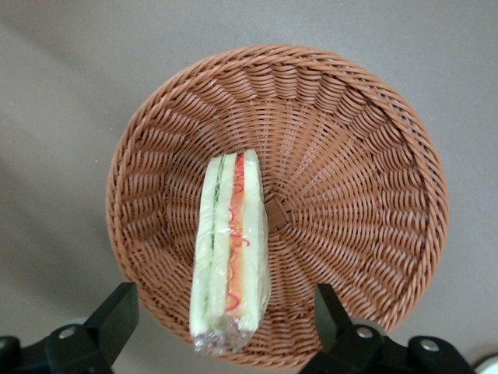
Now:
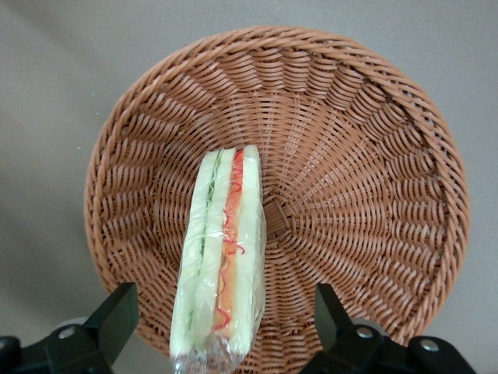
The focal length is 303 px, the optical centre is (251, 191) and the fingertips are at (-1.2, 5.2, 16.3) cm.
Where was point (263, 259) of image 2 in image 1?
[266, 250]
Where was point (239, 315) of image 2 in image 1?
[247, 297]
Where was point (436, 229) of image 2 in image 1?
[420, 214]
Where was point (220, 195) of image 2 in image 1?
[225, 195]
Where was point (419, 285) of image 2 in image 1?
[408, 266]
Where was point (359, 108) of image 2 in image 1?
[345, 110]
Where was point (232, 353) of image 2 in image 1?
[242, 330]
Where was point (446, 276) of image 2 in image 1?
[430, 256]
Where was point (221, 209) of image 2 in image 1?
[227, 208]
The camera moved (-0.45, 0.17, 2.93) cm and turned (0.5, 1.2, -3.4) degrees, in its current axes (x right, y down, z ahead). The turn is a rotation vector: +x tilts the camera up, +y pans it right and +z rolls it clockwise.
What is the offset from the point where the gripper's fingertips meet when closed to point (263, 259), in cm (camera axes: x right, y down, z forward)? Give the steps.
Same point in image 1: (266, 250)
Lens distortion: small
Without the rotation = (266, 250) rotated by (-0.5, -1.2, 3.4) degrees = (256, 253)
Parallax in x = 256 - 263 = -7 px, too small to triangulate
Depth ~ 22.2 cm
Right of the camera = (x - centre x) * depth / focal length = (263 - 251) * 22.2 / 303 = 0.9 cm
Down from the camera = (y - centre y) * depth / focal length = (259 - 191) * 22.2 / 303 = 5.0 cm
Offset = (right, down, depth) - fingertips = (0.9, 5.0, 22.2) - (-1.2, 5.2, 16.3) = (2.1, -0.2, 5.9) cm
Would the fingertips close on that exact spot? no
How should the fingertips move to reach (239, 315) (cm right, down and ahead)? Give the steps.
Same point in image 1: (247, 297)
Lens distortion: small, but the point shifts too little to triangulate reliably
Depth ~ 18.0 cm
Right of the camera = (x - centre x) * depth / focal length = (239 - 251) * 18.0 / 303 = -0.7 cm
Down from the camera = (y - centre y) * depth / focal length = (315 - 191) * 18.0 / 303 = 7.4 cm
Offset = (right, down, depth) - fingertips = (-0.7, 7.4, 18.0) - (-1.2, 5.2, 16.3) = (0.5, 2.2, 1.7) cm
Would the fingertips close on that exact spot? no
